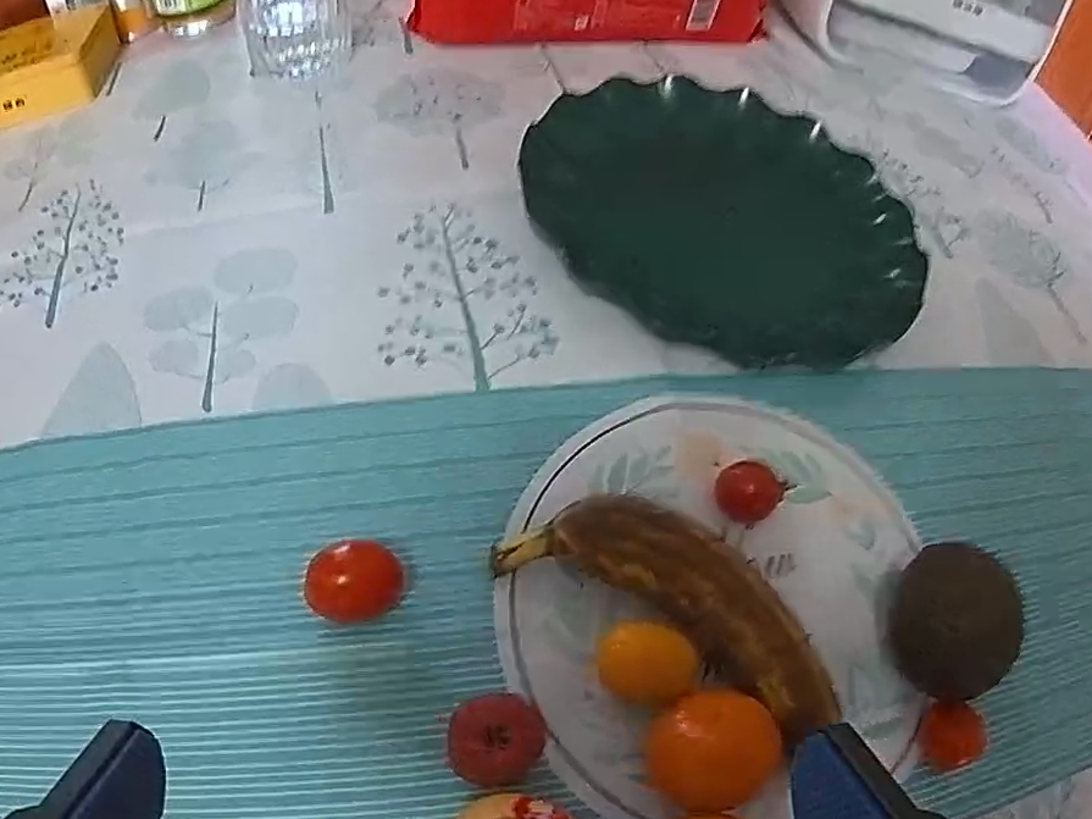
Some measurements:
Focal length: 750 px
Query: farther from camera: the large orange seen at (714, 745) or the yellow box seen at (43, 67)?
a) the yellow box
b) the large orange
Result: a) the yellow box
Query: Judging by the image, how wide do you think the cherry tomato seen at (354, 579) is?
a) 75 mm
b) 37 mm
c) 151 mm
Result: b) 37 mm
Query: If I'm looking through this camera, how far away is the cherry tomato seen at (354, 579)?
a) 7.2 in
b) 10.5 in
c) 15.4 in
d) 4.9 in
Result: b) 10.5 in
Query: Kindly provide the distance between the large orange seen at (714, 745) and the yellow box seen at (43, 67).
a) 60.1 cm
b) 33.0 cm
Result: a) 60.1 cm
